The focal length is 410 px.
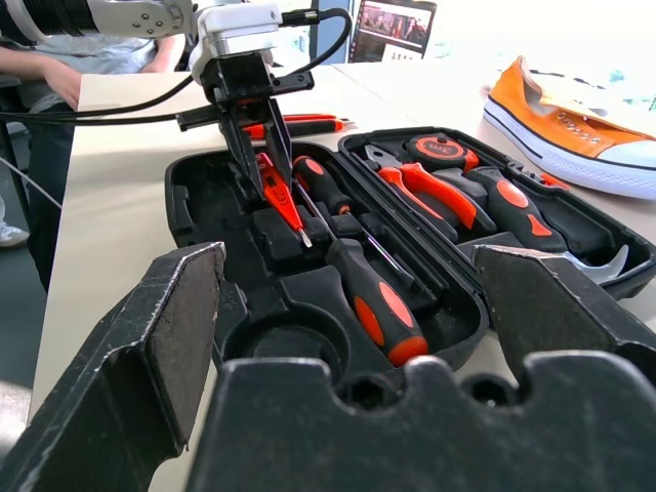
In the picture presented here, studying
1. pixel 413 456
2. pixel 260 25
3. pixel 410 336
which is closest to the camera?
pixel 413 456

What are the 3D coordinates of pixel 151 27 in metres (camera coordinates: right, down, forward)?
(-0.132, -0.169, 0.311)

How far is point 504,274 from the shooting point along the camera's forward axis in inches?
3.43

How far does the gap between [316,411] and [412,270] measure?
0.702 ft

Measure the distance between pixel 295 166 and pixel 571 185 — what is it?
0.282 m

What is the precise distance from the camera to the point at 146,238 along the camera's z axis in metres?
0.287

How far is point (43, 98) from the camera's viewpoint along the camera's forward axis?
39.56 inches

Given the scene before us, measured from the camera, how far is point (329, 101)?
549 millimetres

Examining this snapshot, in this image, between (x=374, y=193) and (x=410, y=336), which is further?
(x=374, y=193)

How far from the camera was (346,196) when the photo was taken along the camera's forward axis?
314 millimetres

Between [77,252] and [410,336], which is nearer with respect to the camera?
[410,336]

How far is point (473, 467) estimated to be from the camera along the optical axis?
0.132ft

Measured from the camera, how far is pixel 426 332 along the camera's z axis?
226mm

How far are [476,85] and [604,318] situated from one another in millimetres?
707

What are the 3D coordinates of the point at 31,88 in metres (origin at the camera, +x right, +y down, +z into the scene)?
(-0.727, -0.391, 1.000)

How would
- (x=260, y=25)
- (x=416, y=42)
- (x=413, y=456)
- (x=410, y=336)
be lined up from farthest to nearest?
(x=416, y=42)
(x=260, y=25)
(x=410, y=336)
(x=413, y=456)

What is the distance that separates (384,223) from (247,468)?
249 millimetres

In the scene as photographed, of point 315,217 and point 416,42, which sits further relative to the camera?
point 416,42

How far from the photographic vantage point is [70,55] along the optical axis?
3.213ft

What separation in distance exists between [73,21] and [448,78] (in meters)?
0.588

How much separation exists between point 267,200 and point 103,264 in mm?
116

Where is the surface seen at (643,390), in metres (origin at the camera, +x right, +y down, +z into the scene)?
(0.039, 0.018, 0.048)

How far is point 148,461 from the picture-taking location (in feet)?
0.205
